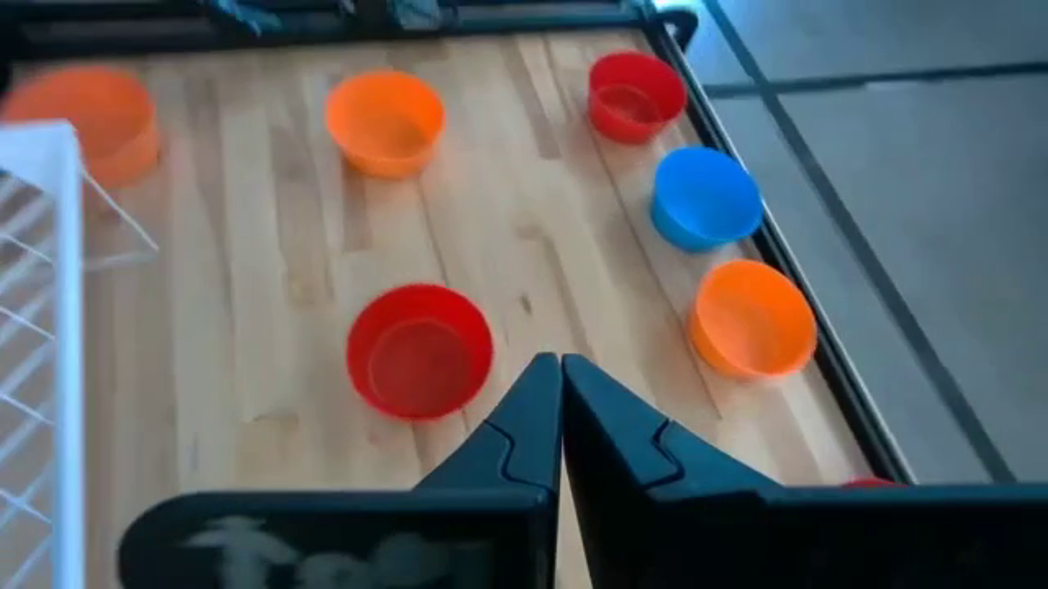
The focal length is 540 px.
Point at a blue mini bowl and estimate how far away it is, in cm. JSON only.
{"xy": [708, 210], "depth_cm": 59.6}
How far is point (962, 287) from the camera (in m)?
1.82
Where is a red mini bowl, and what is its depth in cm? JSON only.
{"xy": [420, 349], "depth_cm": 47.8}
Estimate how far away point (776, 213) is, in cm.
182.6
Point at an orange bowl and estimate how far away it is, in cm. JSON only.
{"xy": [383, 113], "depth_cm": 57.8}
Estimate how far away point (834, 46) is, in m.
2.33
